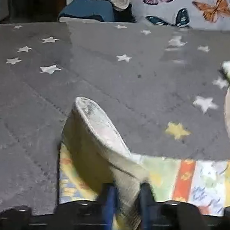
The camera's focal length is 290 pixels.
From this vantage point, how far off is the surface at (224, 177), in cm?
Roughly 19.4 cm.
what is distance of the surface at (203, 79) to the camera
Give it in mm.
Roughly 342 mm.
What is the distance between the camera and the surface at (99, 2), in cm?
Roughly 128.2 cm.
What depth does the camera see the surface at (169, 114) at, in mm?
Roughly 274 mm.
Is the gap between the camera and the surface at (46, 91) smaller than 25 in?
Yep.
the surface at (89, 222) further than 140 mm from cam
Nope.
